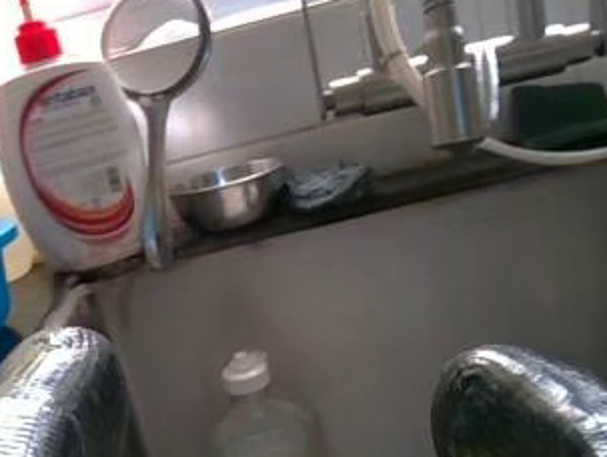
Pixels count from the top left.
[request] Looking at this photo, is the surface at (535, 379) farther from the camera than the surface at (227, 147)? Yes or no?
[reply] no
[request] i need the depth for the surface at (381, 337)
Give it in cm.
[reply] 56.6 centimetres
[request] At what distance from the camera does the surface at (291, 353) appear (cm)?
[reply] 56.2 centimetres
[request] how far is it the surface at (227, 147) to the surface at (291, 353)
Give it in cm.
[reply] 15.3 centimetres
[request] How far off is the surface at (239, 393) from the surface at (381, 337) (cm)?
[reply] 12.7 centimetres
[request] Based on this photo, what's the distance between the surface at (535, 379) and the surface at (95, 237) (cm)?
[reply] 46.9 centimetres
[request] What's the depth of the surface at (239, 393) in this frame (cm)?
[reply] 48.3 centimetres
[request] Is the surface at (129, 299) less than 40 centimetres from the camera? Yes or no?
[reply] no
